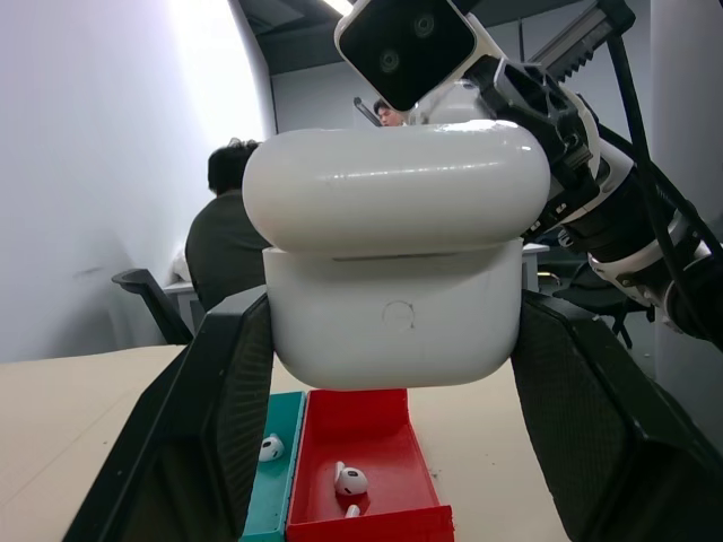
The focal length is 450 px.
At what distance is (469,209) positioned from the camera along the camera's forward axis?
2.87 inches

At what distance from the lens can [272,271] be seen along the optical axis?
0.09m

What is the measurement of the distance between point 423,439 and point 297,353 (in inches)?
11.79

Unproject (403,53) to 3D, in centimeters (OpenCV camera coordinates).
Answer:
(1.8, -8.4, 16.8)

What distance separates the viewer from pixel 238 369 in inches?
2.83

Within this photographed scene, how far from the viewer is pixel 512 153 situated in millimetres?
74

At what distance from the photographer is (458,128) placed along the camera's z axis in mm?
77

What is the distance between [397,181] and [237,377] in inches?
1.62

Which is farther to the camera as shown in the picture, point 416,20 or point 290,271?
point 416,20

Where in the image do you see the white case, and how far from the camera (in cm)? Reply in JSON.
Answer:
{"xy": [393, 271], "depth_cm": 8.5}

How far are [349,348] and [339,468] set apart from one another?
24.7cm

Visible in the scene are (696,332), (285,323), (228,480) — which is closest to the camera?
(228,480)

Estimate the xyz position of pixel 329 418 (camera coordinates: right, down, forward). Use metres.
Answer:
(-0.021, 0.117, 0.353)

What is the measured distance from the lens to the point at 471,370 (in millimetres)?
87

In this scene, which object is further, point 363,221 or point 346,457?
point 346,457

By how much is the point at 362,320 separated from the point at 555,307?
37 millimetres

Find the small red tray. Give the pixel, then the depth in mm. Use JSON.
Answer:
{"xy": [390, 452], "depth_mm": 330}

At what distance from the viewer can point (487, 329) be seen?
0.280ft

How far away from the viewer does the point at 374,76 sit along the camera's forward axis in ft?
0.57
